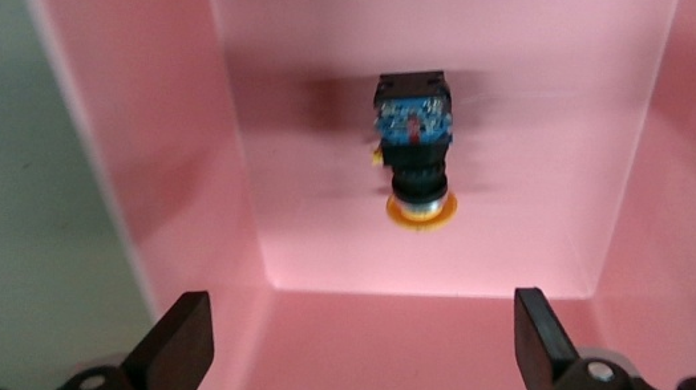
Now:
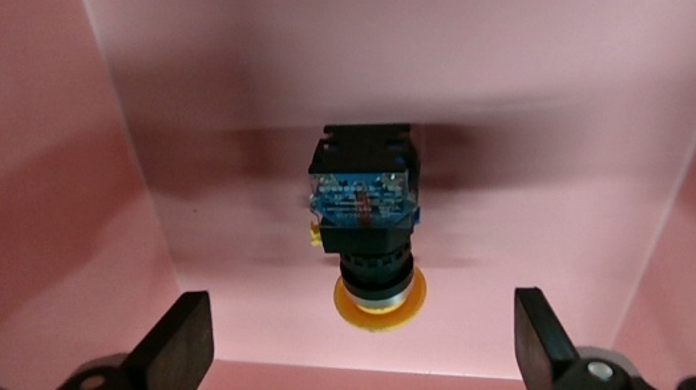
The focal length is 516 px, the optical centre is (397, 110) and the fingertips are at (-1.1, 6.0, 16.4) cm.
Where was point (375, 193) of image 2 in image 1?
[422, 115]
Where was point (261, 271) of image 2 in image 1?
[323, 204]
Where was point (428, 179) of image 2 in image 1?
[458, 115]
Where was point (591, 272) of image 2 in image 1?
[585, 191]
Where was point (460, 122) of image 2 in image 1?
[480, 69]
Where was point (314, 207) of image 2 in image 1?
[376, 130]
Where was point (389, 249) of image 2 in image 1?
[432, 161]
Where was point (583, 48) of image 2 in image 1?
[566, 9]
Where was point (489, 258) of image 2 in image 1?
[505, 182]
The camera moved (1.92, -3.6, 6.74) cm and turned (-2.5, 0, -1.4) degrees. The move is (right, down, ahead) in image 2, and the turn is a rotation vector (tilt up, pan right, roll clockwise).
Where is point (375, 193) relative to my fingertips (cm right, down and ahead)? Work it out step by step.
Same point in image 1: (422, 115)
Lens distortion: small
Corrected for the turn = (422, 115) rotated by (2.5, 0, 1.4) degrees = (422, 93)
Shift in y = 93 - 193 = -100 px
Pixels from centre = 93 - 110 = -17 px
Depth = (focal length * move down - pixels from centre * move ahead) / shift = (516 * (-3.6) - (-17) * 6.74) / (-100) = (-1857.6 - (-114.58)) / (-100) = -1743.02 / (-100) = 17.4 cm
Right of the camera = (x - centre x) * depth / focal length = (375 - 397) * 17.4 / 516 = -0.7 cm
Down from the camera = (y - centre y) * depth / focal length = (193 - 110) * 17.4 / 516 = 2.8 cm
Offset = (right, down, depth) - fingertips = (-0.7, 2.8, 17.4) - (-1.1, 6.0, 16.4) = (0.4, -3.2, 1.0) cm
Between the fingers? no
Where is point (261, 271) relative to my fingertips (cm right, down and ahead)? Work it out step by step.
Same point in image 1: (323, 204)
Lens distortion: small
Corrected for the turn = (323, 204) rotated by (2.5, 0, 1.4) degrees = (322, 179)
Shift in y = 179 - 271 = -92 px
Pixels from centre = 179 - 110 = 69 px
Depth = (focal length * move down - pixels from centre * move ahead) / shift = (516 * (-3.6) - 69 * 6.74) / (-92) = (-1857.6 - 465.06) / (-92) = -2322.66 / (-92) = 25.2 cm
Right of the camera = (x - centre x) * depth / focal length = (261 - 397) * 25.2 / 516 = -6.6 cm
Down from the camera = (y - centre y) * depth / focal length = (271 - 110) * 25.2 / 516 = 7.9 cm
Offset = (right, down, depth) - fingertips = (-6.6, 7.9, 25.2) - (-1.1, 6.0, 16.4) = (-5.5, 1.9, 8.8) cm
Between the fingers? no
